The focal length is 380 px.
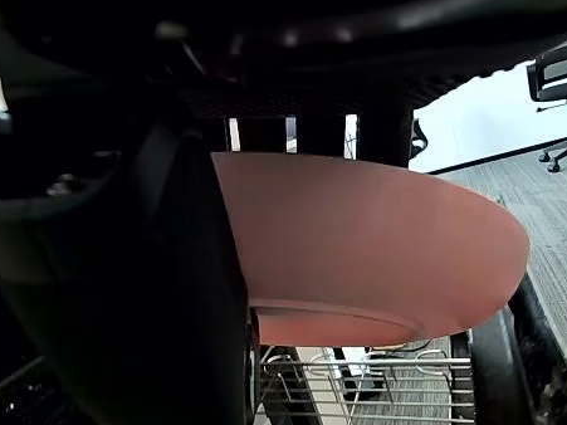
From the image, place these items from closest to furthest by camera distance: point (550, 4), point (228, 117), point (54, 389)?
point (550, 4) < point (228, 117) < point (54, 389)

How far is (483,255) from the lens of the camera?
0.287 ft

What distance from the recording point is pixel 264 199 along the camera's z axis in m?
0.075

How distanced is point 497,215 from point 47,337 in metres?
0.091

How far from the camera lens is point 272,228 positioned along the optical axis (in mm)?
76

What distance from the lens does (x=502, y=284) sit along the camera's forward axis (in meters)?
0.091

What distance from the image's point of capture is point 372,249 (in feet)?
0.263

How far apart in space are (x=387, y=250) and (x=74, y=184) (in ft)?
0.196

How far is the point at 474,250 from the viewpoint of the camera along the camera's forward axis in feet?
0.284

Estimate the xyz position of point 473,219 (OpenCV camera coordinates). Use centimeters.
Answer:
(4.3, 0.2, 8.4)

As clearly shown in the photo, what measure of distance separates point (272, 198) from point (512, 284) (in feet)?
0.213

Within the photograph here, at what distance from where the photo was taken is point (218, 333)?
0.211 feet

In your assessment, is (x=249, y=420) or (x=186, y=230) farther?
(x=249, y=420)

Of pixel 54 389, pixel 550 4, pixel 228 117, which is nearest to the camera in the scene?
pixel 550 4

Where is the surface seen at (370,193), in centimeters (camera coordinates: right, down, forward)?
(1.8, -0.4, 7.7)

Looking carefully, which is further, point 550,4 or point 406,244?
point 406,244

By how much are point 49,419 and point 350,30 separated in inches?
16.14

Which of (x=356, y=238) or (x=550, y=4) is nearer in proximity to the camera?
(x=550, y=4)

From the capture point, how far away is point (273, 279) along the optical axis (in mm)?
79

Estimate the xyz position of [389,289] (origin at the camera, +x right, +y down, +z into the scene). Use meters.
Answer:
(0.024, 0.017, 0.084)

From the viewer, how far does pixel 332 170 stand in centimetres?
7.5

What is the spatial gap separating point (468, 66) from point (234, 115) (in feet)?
0.128

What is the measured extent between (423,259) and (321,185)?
30mm
